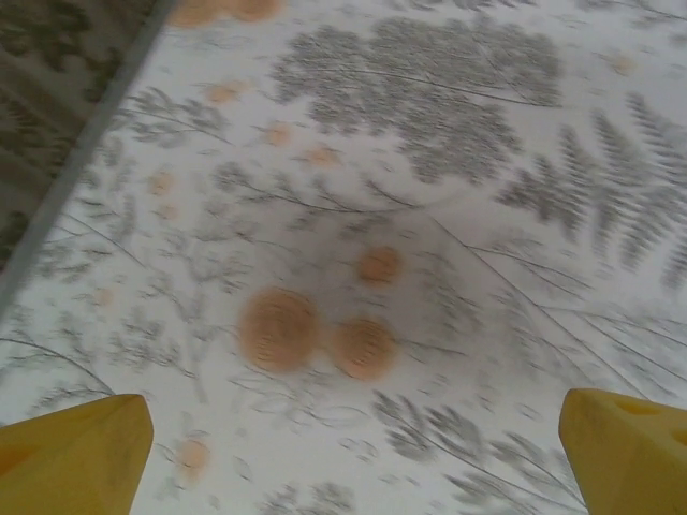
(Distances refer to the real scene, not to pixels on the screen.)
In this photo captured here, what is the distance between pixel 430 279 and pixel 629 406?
11.5 cm

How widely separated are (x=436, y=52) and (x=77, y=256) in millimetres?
226

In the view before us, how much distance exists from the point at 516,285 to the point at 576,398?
104mm

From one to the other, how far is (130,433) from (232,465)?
109 millimetres

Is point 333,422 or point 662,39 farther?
point 662,39

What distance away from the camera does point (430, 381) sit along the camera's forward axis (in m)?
0.18

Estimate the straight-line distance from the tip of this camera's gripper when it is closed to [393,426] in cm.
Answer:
9.3

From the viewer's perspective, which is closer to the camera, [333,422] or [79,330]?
[333,422]

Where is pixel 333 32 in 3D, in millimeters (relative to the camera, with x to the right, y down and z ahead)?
(-8, -132, 244)

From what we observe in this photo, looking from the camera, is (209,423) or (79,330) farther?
(79,330)

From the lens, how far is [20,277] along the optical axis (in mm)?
225

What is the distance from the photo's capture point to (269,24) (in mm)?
253

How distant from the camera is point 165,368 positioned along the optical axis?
0.653ft

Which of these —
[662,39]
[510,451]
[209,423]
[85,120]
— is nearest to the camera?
[510,451]

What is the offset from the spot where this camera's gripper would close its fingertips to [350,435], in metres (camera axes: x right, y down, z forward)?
(0.000, 0.041, 0.085)

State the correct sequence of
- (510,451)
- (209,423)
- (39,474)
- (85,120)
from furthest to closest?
(85,120) → (209,423) → (510,451) → (39,474)

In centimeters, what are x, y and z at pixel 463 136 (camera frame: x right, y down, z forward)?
(5.9, -6.2, 21.1)

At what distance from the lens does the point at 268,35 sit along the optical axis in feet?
0.82

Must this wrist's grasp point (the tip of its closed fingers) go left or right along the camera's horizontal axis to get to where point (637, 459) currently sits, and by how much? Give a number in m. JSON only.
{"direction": "right", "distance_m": 0.047}

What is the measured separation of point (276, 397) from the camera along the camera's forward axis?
7.38 inches

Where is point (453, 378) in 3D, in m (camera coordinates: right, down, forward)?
(0.046, 0.051, 0.179)

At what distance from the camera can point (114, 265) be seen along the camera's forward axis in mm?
220

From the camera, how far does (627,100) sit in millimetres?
204

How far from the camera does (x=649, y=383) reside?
16.7cm

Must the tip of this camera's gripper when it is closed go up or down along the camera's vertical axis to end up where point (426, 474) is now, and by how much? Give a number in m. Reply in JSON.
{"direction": "down", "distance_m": 0.054}

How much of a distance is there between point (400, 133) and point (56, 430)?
0.19 meters

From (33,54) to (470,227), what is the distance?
293mm
